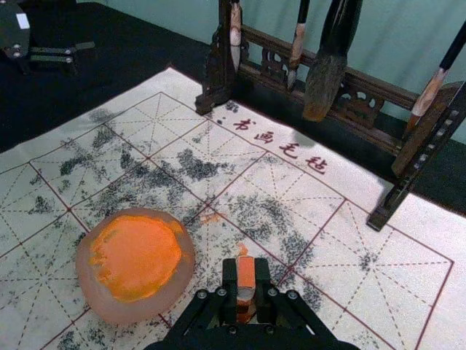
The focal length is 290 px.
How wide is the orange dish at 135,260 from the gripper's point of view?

9.1cm

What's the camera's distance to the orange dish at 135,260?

23.5cm

